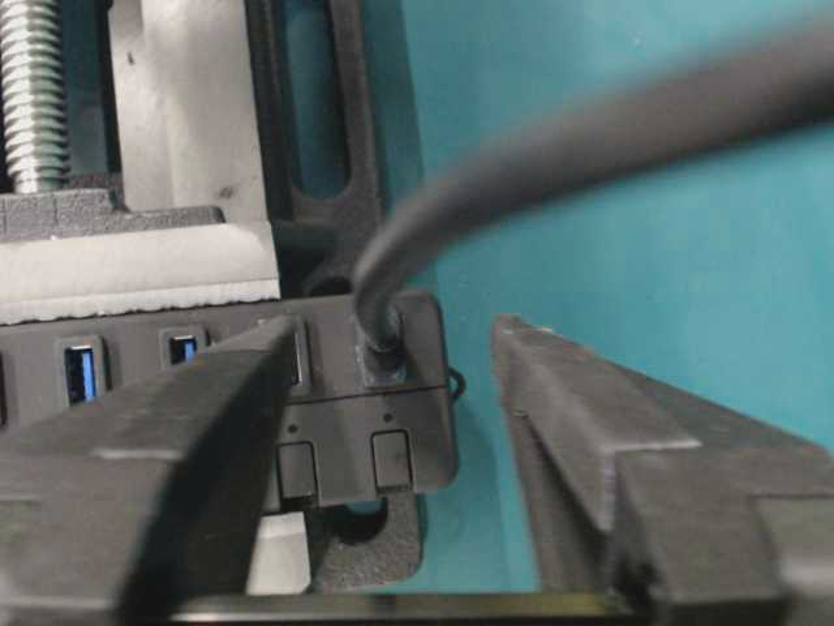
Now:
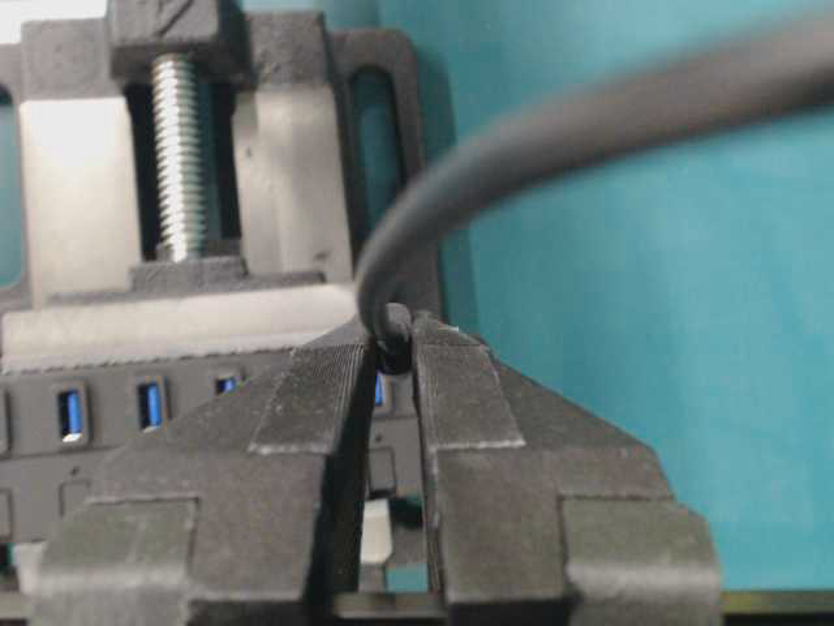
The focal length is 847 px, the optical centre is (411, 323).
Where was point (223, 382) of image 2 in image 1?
[78, 354]
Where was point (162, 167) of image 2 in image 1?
[8, 70]
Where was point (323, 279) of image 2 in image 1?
[222, 218]
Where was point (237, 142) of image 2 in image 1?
[116, 45]
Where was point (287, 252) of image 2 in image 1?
[179, 185]
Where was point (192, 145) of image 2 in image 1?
[47, 42]
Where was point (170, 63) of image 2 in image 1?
out of view
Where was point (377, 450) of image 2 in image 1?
[291, 444]
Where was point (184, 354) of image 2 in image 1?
[24, 316]
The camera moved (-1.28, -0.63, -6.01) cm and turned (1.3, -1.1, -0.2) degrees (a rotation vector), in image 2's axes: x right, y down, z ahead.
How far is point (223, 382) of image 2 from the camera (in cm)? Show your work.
Match in image 1: (78, 354)
Lens distortion: small
Corrected for the turn = (78, 354) rotated by (-1.3, 1.1, 0.2) degrees = (96, 372)
Disparity in x = 96 - 223 = -127 px
Pixels from centre = 96 - 411 = -315 px
Depth = (focal length × move right - pixels from centre × move ahead) / disparity = (847 × (-1.28) - (-315) × (-6.01)) / (-127) = (-1084.16 - 1893.15) / (-127) = -2977.31 / (-127) = 23.4 cm
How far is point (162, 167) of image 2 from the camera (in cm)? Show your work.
Match in image 1: (8, 70)
Lens distortion: small
Corrected for the turn = (8, 70) rotated by (-1.3, 1.1, 0.2) degrees = (31, 92)
Disparity in x = 31 - 162 = -131 px
Pixels from centre = 31 - 411 = -380 px
Depth = (focal length × move right - pixels from centre × move ahead) / disparity = (847 × (-1.28) - (-380) × (-6.01)) / (-131) = (-1084.16 - 2283.8) / (-131) = -3367.96 / (-131) = 25.7 cm
